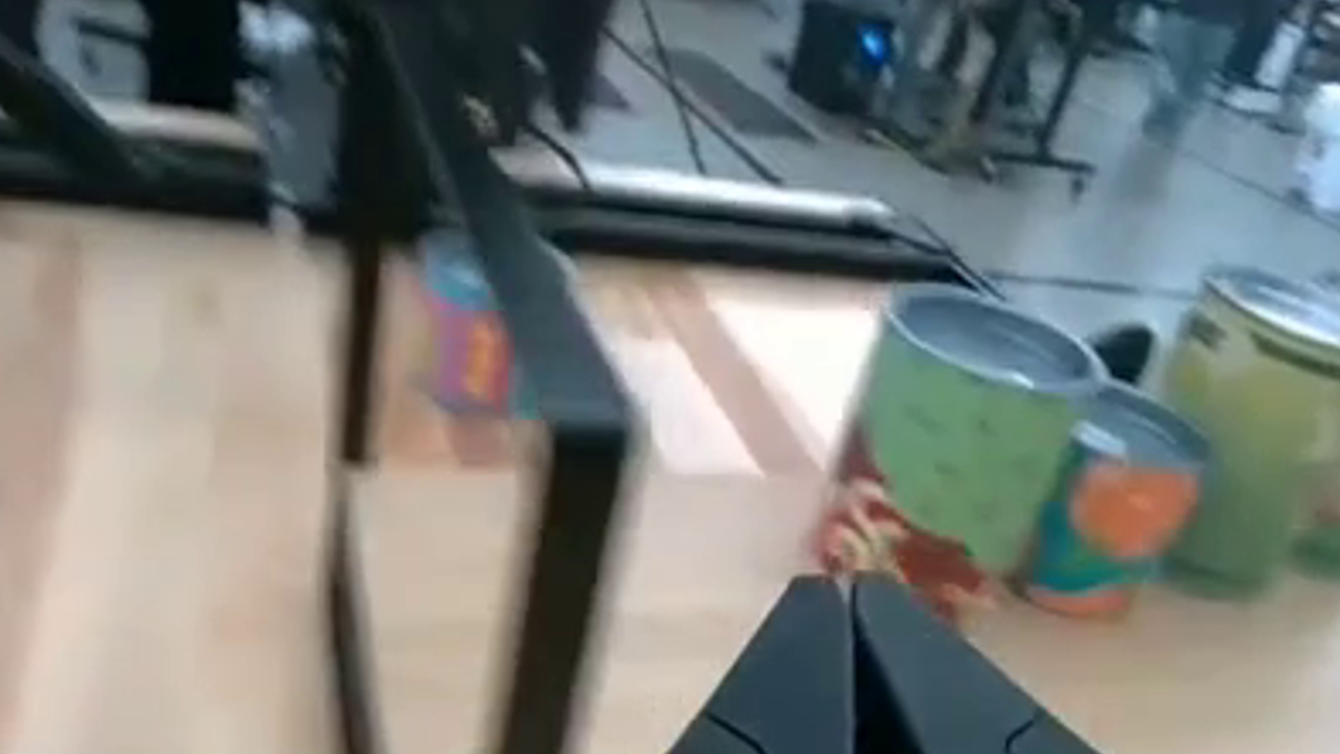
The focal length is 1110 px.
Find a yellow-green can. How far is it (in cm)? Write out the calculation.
Position in the image: (1276, 377)
Endpoints: (1162, 378), (1325, 484)
Span in the image = sqrt((1325 - 1162)^2 + (484 - 378)^2) = 194 px
Real span ≈ 6.3 cm
Depth = focal length * real span / span in the image = 1110 * 6.3 / 194 = 36.0 cm
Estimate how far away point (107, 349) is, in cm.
44.0
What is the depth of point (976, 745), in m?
0.070
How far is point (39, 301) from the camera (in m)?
0.461
